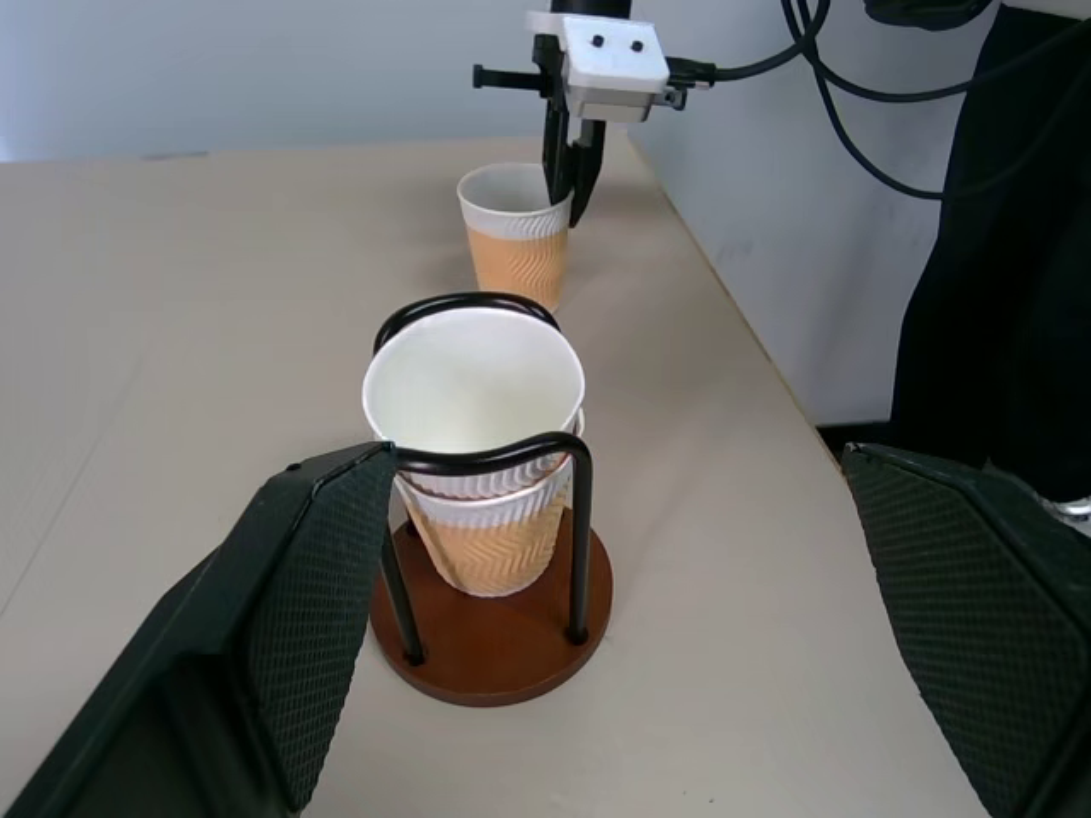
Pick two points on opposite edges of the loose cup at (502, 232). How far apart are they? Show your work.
Actual size: about 6.2 cm
Edge pixels: (465, 229), (567, 239)
Apparent size = sqrt((567 - 465)^2 + (239 - 229)^2) = 102 px
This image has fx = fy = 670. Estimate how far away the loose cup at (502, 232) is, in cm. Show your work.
Depth = focal length * actual size / apparent size = 670 * 6.2 / 102 = 40.7 cm
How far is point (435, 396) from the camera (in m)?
0.254
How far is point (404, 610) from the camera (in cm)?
23.1
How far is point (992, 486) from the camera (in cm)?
7.5
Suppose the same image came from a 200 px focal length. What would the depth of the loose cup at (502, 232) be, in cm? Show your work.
Depth = focal length * actual size / apparent size = 200 * 6.2 / 102 = 12.2 cm
